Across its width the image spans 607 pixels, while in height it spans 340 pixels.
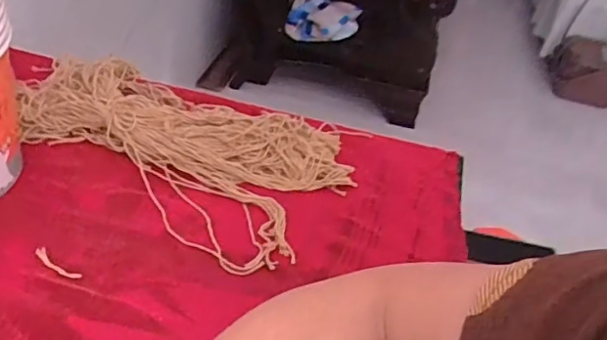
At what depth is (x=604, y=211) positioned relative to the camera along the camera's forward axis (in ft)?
6.72

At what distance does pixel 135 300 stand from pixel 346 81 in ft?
6.08

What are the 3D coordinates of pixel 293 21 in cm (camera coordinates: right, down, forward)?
(-3.5, -50.7, 191.8)

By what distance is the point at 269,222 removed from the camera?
1.651ft

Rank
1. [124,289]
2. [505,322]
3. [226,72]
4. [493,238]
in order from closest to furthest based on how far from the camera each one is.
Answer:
[505,322] → [124,289] → [493,238] → [226,72]

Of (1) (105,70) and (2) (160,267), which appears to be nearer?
(2) (160,267)

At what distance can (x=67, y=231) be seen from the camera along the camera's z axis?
477mm

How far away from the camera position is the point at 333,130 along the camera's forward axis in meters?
0.62

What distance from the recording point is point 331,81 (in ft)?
7.27

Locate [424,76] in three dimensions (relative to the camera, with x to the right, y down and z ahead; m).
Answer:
(0.433, -0.335, 2.026)

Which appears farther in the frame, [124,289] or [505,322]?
[124,289]

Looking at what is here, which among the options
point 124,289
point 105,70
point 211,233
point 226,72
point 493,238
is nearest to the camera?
point 124,289

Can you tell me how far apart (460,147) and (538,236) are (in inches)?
16.85

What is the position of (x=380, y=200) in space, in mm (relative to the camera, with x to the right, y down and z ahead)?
(74, 30, 544)

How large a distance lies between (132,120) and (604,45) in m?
2.30

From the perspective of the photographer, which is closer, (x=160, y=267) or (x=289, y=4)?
(x=160, y=267)

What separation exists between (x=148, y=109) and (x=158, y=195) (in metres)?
0.10

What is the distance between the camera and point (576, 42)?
2306mm

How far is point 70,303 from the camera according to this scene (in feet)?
1.38

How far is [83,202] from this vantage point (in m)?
0.50

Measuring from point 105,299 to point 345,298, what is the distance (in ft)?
0.62

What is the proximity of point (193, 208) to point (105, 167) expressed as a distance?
10.0 cm

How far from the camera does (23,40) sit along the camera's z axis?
1825mm
